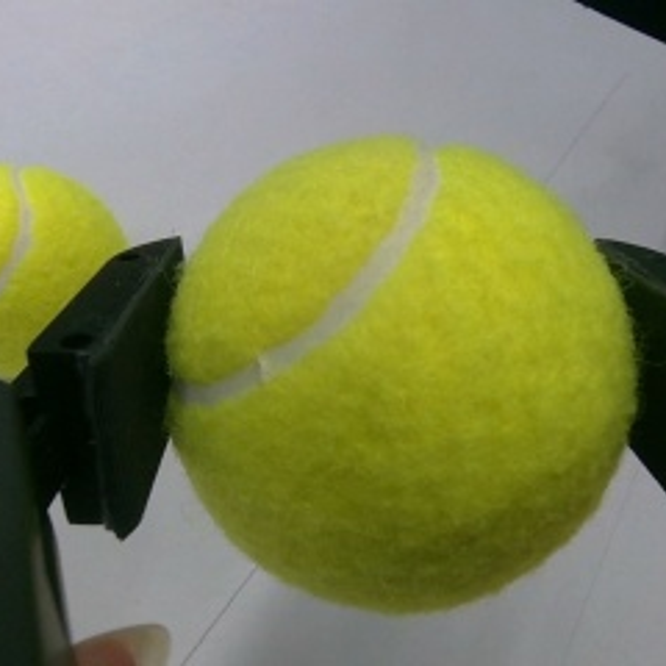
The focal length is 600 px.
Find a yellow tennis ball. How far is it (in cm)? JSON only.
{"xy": [400, 334], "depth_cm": 7.2}
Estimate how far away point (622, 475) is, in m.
0.22
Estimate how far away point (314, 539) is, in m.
0.08
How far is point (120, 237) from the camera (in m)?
0.19
